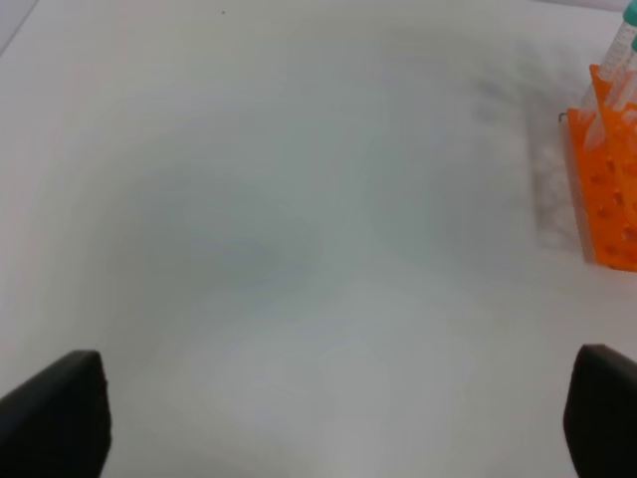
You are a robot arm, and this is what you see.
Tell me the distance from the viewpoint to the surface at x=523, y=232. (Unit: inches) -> approx. 19.2 inches
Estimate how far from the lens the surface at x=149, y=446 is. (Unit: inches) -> approx. 14.0 inches
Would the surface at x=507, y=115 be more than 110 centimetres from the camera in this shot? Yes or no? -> no
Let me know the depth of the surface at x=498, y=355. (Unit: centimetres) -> approx. 41.6 centimetres
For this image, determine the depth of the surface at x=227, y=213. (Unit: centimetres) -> approx. 47.1 centimetres
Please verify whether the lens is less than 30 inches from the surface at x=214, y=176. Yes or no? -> yes
